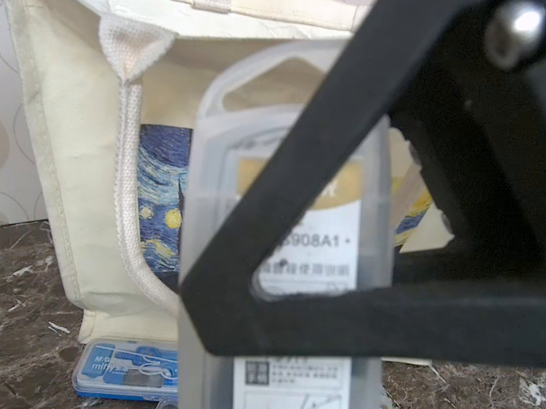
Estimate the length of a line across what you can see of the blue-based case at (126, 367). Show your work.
Physical size: about 4.8 cm
Opposite edges: (124, 398), (128, 341)
Size in pixels = sqrt((128 - 124)^2 + (398 - 341)^2) = 57 px
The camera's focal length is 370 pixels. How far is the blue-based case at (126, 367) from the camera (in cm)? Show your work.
Depth = focal length * physical size / size in pixels = 370 * 4.8 / 57 = 31.2 cm
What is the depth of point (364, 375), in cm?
7.3
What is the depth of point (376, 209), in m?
0.07
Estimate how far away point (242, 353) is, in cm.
6.5
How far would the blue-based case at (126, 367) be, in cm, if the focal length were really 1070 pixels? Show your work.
Depth = focal length * physical size / size in pixels = 1070 * 4.8 / 57 = 90.1 cm
